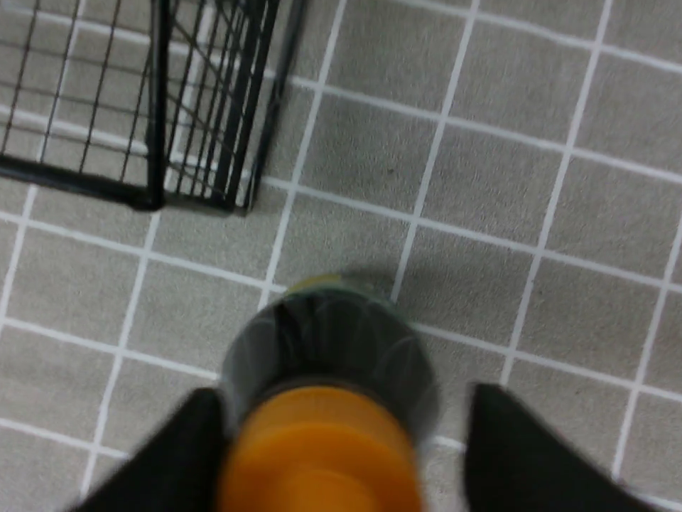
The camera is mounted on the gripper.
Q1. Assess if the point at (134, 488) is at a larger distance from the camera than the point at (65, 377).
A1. No.

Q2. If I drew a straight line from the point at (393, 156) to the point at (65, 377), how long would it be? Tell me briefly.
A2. That's roughly 156 mm.

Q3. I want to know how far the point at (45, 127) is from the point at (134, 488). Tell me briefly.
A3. Roughly 210 mm.

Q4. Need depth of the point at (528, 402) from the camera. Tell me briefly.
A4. Looks like 252 mm.

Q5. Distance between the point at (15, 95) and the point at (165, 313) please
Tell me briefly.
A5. They're about 104 mm apart.

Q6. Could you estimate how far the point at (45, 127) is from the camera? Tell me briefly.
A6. Its depth is about 252 mm.

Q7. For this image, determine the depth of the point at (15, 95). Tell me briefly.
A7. The camera is 252 mm from the point at (15, 95).

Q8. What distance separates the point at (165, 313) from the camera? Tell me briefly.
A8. It's about 252 mm away.

